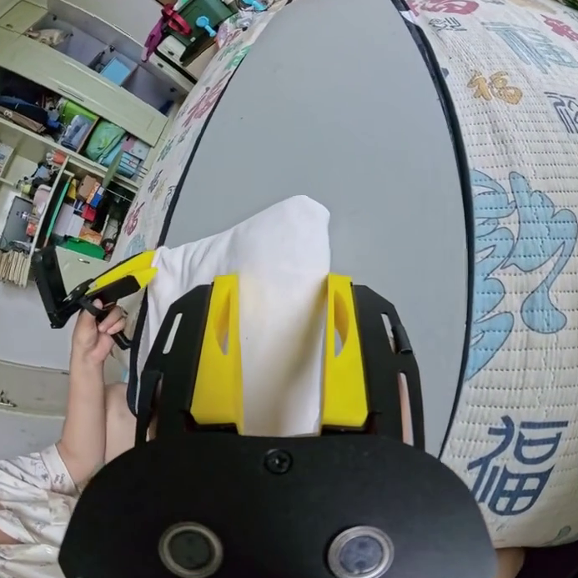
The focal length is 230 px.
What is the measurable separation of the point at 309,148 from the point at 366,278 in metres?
0.187

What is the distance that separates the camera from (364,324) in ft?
0.293

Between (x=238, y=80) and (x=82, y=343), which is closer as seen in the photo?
(x=82, y=343)

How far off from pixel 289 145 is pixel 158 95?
353.2 cm

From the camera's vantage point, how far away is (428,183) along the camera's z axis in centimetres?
18.7

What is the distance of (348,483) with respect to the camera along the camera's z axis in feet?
0.136

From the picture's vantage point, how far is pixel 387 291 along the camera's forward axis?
0.197 m

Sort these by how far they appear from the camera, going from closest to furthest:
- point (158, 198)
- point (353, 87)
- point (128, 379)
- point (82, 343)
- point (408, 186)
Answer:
1. point (408, 186)
2. point (353, 87)
3. point (82, 343)
4. point (128, 379)
5. point (158, 198)

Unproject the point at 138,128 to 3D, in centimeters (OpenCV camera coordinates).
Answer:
(-174.5, -186.7, 197.4)

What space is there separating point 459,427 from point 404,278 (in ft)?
0.462

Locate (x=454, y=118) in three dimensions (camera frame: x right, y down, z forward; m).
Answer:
(0.189, -0.187, 0.180)

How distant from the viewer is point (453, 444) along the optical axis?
14.6cm

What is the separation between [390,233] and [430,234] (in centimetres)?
3.7

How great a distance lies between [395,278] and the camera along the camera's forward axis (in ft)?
0.641

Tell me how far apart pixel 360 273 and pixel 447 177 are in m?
0.128

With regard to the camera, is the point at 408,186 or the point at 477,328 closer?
the point at 477,328

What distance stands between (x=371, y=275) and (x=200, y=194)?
0.369 m

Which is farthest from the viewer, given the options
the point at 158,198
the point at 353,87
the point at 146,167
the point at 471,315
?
the point at 146,167

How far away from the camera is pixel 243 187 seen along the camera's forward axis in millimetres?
333

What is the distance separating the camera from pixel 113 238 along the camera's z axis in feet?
8.248

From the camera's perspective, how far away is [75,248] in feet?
6.155

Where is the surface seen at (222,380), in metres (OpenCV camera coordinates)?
(-0.021, 0.029, 0.069)
